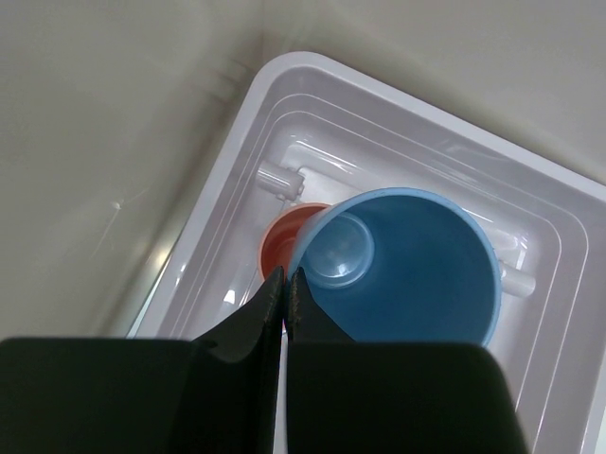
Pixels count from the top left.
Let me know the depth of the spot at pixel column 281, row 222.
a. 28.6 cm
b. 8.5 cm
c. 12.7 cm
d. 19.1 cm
a.

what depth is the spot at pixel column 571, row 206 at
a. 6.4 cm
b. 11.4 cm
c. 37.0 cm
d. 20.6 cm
c.

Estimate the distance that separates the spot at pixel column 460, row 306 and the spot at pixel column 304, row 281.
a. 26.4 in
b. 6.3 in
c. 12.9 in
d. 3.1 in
d.

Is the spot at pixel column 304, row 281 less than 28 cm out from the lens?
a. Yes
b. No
a.

